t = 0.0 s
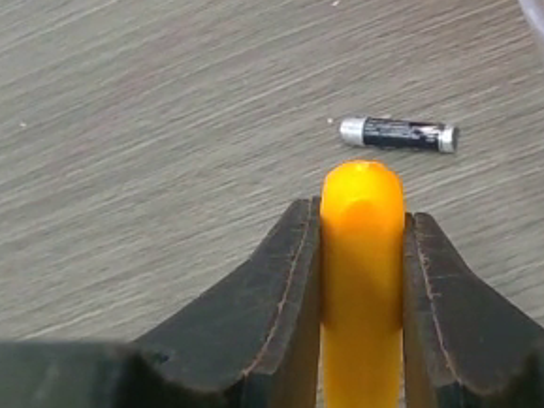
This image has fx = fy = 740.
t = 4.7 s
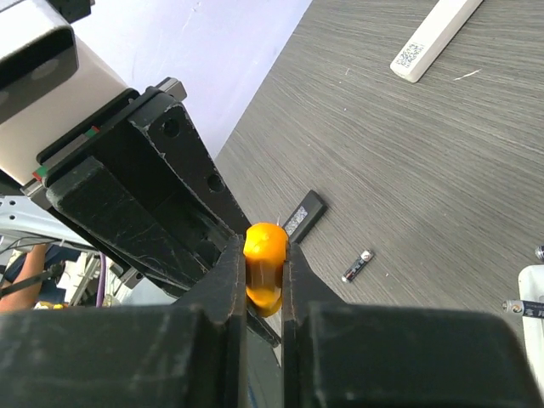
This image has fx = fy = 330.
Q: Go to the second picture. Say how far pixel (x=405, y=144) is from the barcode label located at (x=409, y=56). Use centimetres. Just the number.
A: 10.1
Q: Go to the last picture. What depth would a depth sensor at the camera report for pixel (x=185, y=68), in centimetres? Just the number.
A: 68.9
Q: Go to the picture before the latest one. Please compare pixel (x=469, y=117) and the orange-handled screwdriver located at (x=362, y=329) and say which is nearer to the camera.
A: orange-handled screwdriver located at (x=362, y=329)
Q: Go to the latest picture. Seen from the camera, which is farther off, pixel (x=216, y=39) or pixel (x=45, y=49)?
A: pixel (x=216, y=39)
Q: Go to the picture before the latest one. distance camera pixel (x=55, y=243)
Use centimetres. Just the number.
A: 31.0
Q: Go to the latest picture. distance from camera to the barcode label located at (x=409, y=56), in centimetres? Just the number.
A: 36.7
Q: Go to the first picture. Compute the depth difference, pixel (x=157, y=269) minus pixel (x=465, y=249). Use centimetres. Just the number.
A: 5.0
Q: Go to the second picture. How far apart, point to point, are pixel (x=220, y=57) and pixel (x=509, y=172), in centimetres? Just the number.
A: 59.7
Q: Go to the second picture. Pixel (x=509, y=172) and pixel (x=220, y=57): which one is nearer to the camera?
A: pixel (x=509, y=172)
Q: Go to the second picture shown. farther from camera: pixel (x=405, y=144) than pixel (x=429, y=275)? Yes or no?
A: yes
